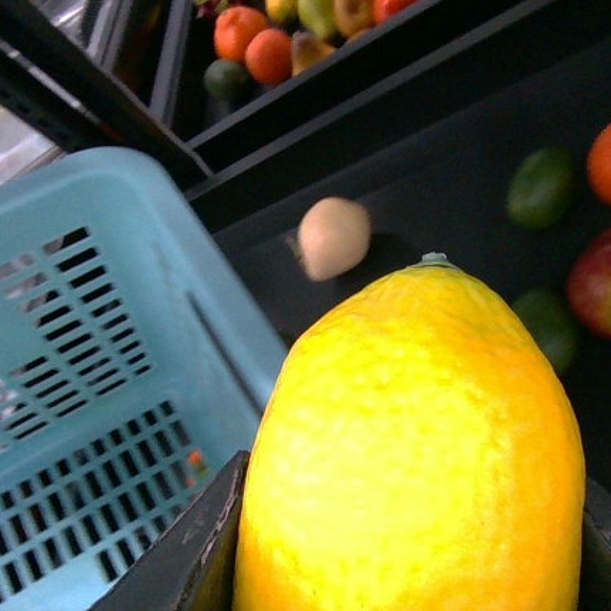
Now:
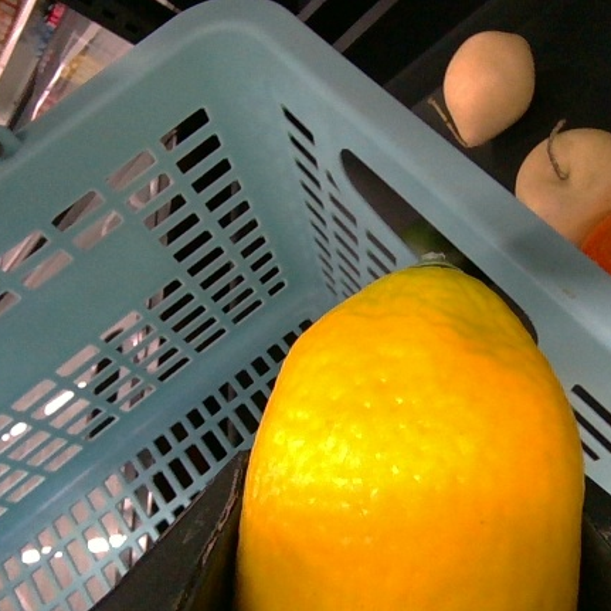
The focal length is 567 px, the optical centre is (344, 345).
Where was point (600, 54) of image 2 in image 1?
[418, 229]
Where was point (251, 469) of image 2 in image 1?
on the gripper
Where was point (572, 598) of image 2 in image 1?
on the gripper
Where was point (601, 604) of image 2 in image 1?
on the gripper
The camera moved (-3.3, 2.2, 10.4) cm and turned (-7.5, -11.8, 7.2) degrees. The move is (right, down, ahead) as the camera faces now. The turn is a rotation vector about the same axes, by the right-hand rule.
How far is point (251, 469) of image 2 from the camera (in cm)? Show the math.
Same point in image 1: it moves with the camera, so can't triangulate
Depth ≈ 8.0 cm
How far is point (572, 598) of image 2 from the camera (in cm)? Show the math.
Same point in image 1: it moves with the camera, so can't triangulate
Depth ≈ 7.4 cm
